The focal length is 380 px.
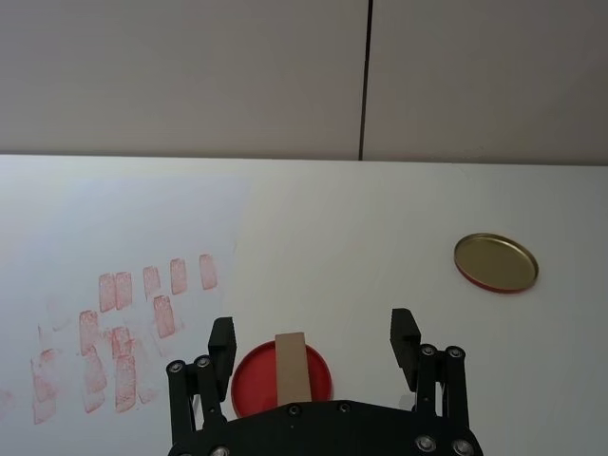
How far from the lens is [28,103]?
43.7cm

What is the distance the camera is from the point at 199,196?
40.7cm

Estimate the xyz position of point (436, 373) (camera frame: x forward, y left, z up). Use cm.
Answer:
(14.3, -5.2, -5.6)

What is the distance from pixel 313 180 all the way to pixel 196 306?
0.195 m

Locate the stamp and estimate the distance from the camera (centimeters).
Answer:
[290, 366], 21.8 centimeters

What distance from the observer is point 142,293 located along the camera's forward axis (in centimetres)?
31.1

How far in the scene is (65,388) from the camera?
0.822 ft

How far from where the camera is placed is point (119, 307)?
11.81 inches

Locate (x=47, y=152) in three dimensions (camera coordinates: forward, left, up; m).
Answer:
(0.482, 0.332, 0.099)

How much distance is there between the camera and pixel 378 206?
39.0 cm

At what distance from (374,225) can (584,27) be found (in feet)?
0.866

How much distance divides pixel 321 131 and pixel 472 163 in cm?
18.3

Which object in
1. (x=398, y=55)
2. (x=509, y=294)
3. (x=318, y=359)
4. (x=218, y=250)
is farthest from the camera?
(x=398, y=55)

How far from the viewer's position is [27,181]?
434mm

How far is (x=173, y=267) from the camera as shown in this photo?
1.091 ft

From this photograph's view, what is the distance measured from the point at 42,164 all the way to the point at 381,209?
415 mm

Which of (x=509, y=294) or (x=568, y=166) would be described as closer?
(x=509, y=294)
